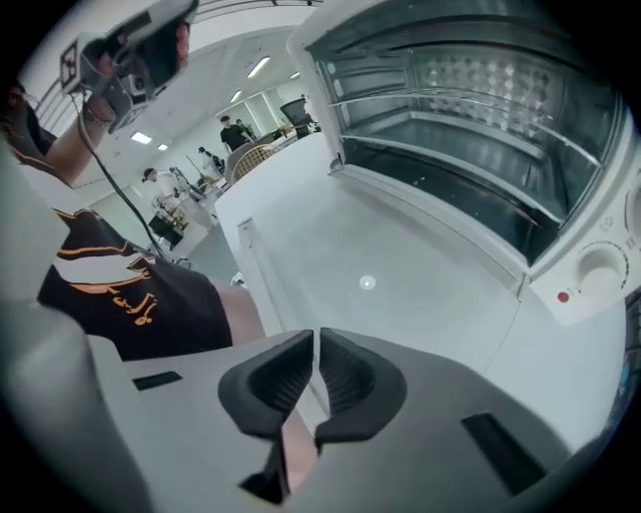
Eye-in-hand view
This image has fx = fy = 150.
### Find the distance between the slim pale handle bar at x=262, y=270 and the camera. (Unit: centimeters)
about 22.9 cm

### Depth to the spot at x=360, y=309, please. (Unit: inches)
about 6.5 in

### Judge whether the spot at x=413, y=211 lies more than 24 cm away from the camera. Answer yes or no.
no

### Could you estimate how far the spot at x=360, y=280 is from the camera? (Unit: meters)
about 0.186 m

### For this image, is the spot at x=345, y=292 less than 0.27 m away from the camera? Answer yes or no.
yes

